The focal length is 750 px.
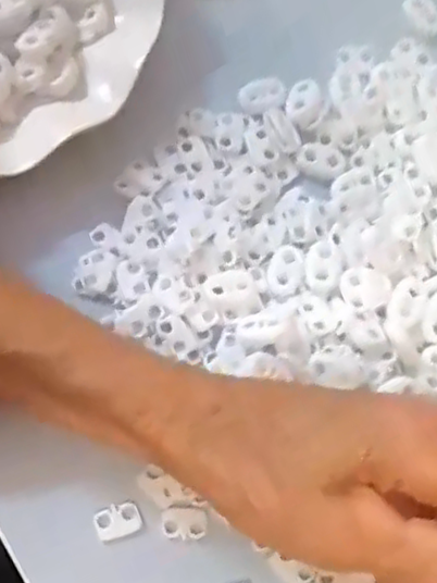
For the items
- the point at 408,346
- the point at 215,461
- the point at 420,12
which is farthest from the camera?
the point at 420,12

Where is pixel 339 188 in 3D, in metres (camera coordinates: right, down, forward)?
(0.053, -0.043, 0.346)

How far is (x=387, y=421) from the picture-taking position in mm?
221

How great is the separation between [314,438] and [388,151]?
0.590 feet

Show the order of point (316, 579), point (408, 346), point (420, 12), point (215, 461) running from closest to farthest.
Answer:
point (215, 461) → point (316, 579) → point (408, 346) → point (420, 12)

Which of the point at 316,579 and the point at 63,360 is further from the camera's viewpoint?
the point at 316,579

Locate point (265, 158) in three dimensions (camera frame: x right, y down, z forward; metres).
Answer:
(0.020, -0.057, 0.350)

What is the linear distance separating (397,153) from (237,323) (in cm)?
11.3

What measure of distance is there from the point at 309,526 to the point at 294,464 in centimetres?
1.9

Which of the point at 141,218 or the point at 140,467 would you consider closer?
the point at 140,467

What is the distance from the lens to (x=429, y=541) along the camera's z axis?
0.698 feet

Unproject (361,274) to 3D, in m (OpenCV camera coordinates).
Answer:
(0.060, -0.005, 0.324)

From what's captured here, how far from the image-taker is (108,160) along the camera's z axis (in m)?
0.331

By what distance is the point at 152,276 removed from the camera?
0.321 m

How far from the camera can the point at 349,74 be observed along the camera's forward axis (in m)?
0.368

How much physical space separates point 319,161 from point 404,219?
0.048 metres

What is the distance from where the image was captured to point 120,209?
333 mm

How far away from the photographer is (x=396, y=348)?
0.316 meters

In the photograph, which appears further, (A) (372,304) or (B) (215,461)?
(A) (372,304)

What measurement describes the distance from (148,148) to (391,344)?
0.136m

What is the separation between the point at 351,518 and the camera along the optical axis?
216 mm

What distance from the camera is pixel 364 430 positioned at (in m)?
0.220

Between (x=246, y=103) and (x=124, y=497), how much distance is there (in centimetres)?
18.5
